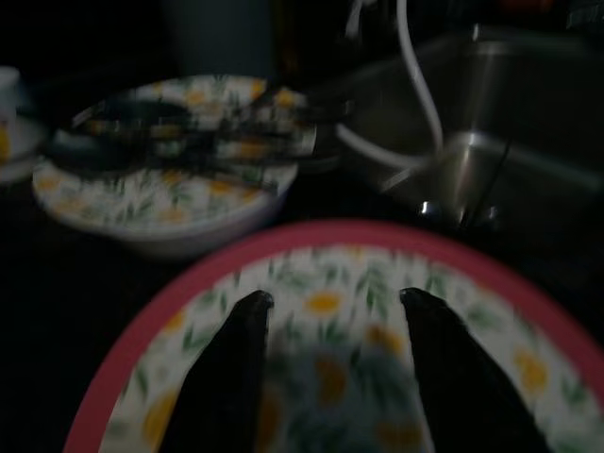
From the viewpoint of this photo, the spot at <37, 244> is 25.9 cm away.
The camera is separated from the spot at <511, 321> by 17.8 cm.
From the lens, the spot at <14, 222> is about 28.0 cm away.
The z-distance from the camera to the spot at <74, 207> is 20.8 cm.
